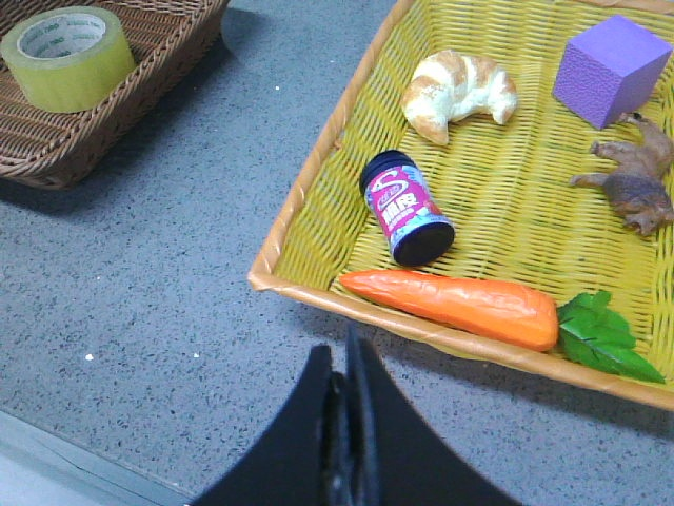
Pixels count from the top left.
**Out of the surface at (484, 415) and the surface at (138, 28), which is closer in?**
I'd say the surface at (484, 415).

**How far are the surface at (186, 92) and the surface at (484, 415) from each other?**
About 16.5 in, straight-line.

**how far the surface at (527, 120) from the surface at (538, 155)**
1.7 in

